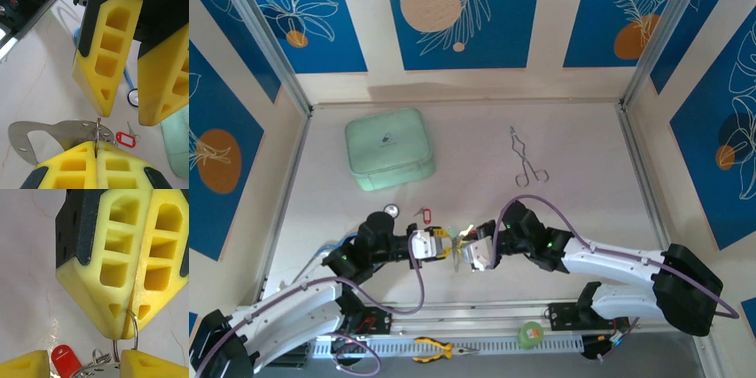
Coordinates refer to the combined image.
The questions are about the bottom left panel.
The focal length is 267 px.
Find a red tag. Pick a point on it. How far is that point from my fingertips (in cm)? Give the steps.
Where the fingertips would meet: pixel (84, 364), depth ~ 9.4 cm
Red tag: pixel (64, 362), depth ~ 25.7 cm
Ahead = object depth - fingertip depth = 25.7 - 9.4 = 16.3 cm
Right of the fingertips ~ -1.7 cm
Down from the fingertips ~ 5.9 cm
Total distance = sqrt(ahead**2 + right**2 + down**2) = sqrt(16.3**2 + (-1.7)**2 + 5.9**2) = 17.4 cm
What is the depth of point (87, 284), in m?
0.098
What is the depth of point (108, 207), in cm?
9.5
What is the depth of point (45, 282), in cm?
34.1
